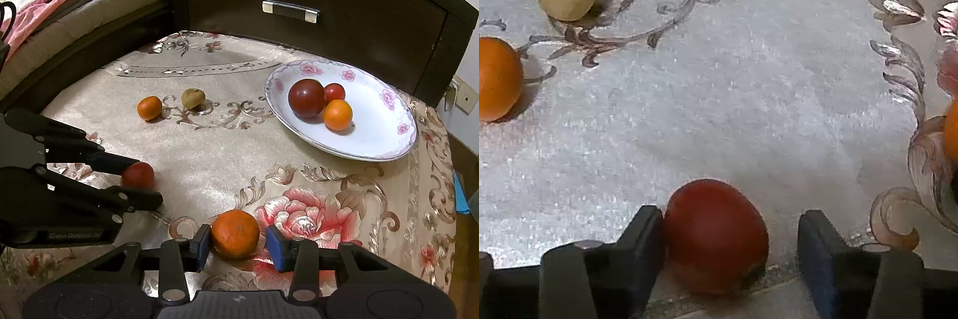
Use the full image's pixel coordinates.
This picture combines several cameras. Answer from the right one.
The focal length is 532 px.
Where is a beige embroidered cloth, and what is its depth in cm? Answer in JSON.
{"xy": [726, 67], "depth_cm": 20.4}
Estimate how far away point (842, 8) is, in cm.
22.3
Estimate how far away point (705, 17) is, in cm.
21.9
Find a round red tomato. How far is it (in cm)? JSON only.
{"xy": [716, 238], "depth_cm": 13.5}
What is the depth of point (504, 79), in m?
0.18
